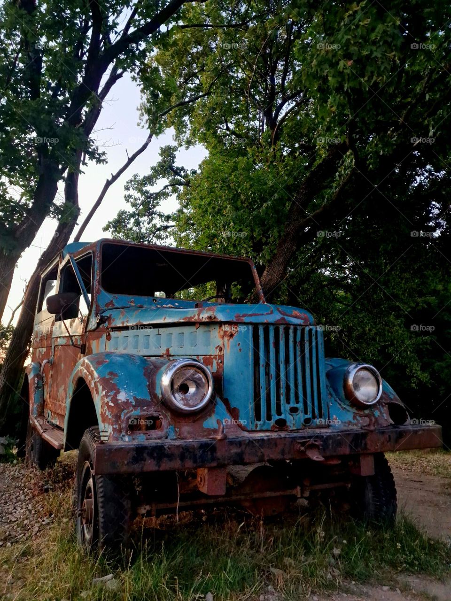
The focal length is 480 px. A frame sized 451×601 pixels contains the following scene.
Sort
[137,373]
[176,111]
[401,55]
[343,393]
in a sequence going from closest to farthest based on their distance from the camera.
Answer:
[137,373] < [343,393] < [401,55] < [176,111]

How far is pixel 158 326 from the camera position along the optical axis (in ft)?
11.7

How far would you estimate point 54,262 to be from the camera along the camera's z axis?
5.71 metres

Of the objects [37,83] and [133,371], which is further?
[37,83]

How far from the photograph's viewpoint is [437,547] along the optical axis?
11.2 feet

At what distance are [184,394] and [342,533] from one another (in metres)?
1.69

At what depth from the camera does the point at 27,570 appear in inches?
115

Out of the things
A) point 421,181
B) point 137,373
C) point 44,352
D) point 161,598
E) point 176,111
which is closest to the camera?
point 161,598

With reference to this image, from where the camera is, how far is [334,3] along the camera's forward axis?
198 inches

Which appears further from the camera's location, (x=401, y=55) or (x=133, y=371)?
(x=401, y=55)

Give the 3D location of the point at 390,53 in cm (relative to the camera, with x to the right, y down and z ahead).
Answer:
(161, -241, 465)

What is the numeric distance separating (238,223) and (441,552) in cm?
722

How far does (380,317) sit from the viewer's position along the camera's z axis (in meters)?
11.1

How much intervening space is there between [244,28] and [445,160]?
21.3 ft

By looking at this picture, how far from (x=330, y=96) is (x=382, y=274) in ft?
17.7

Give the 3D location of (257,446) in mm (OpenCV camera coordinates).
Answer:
(190, 864, 2816)

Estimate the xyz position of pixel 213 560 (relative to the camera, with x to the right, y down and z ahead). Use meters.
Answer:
(-0.07, 1.62, 2.97)

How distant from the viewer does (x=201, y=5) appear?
40.3 ft

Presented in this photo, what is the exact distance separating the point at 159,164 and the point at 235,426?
1617 cm

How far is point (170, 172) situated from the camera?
59.7 ft

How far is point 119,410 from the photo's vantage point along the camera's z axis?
109 inches

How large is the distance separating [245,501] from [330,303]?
8668mm

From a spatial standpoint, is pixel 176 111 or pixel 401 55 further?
pixel 176 111
